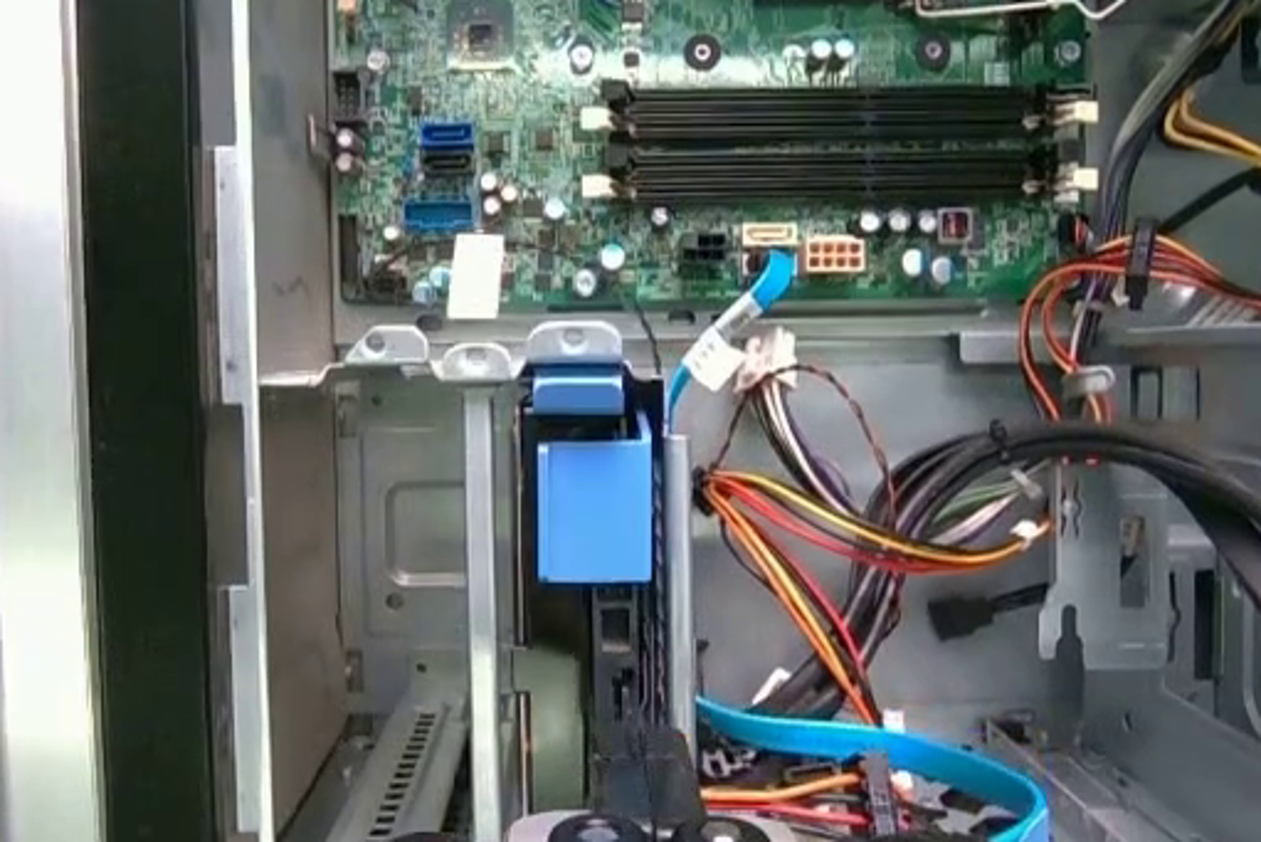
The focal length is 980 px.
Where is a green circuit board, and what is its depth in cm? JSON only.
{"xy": [455, 30], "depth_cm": 31.8}
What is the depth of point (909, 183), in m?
0.314
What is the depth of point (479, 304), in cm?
25.8
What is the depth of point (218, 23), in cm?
16.8
